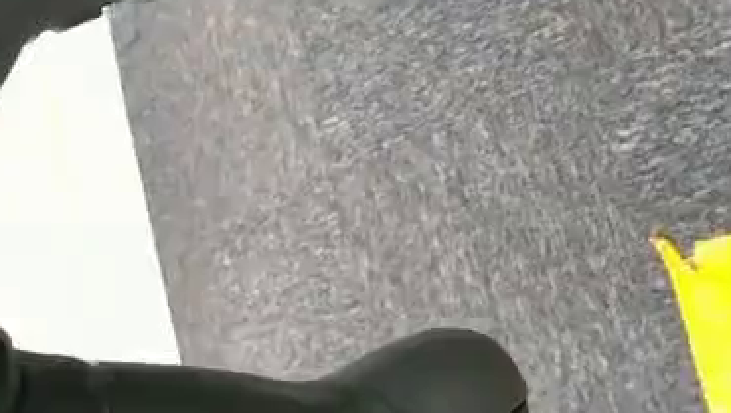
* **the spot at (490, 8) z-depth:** 838 millimetres.
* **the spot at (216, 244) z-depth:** 1423 millimetres.
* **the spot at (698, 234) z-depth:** 684 millimetres.
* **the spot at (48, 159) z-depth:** 1579 millimetres.
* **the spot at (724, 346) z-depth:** 684 millimetres.
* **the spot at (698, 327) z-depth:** 701 millimetres.
